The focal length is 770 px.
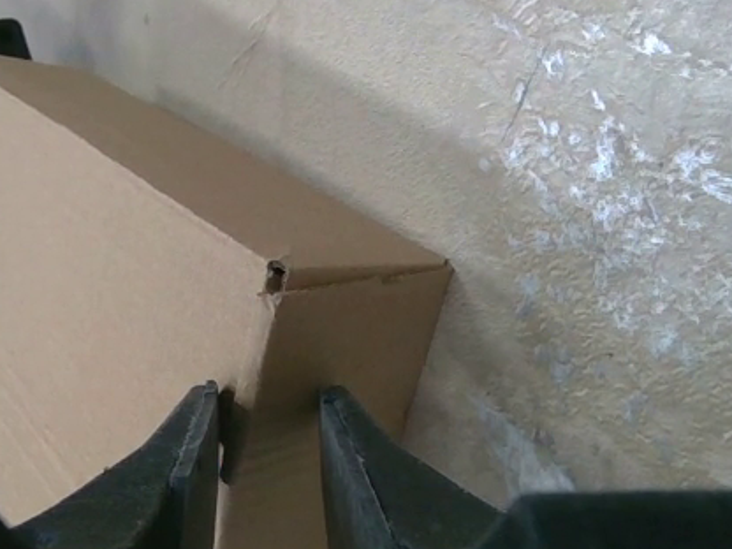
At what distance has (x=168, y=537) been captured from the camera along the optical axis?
0.080m

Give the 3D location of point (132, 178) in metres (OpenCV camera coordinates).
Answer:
(-0.053, -0.022, 0.167)

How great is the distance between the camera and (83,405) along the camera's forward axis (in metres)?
0.192

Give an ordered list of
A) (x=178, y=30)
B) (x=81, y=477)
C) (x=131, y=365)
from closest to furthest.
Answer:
(x=131, y=365) → (x=81, y=477) → (x=178, y=30)

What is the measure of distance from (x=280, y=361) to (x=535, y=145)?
64 millimetres

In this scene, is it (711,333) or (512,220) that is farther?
(512,220)

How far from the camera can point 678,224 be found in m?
0.131

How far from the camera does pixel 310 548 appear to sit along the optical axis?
0.174 metres

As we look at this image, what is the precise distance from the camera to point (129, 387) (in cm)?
17.5

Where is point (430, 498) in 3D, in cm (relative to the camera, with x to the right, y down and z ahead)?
(0.7, 2.5, 8.8)

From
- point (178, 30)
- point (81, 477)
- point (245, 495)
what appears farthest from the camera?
point (178, 30)

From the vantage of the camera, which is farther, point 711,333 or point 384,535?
point 711,333

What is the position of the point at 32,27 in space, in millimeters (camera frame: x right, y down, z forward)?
(-189, -140, 409)

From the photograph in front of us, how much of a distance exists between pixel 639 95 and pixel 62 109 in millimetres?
153

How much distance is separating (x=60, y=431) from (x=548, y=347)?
0.436ft

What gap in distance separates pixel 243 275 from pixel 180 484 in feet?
0.188

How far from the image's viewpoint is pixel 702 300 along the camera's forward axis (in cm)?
12.8

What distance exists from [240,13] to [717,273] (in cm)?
16.5

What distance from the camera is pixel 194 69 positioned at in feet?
0.850

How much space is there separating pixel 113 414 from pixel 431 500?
0.117 metres

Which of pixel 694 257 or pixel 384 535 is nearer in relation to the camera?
pixel 384 535

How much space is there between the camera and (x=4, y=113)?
0.213 m

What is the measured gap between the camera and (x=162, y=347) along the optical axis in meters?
0.163
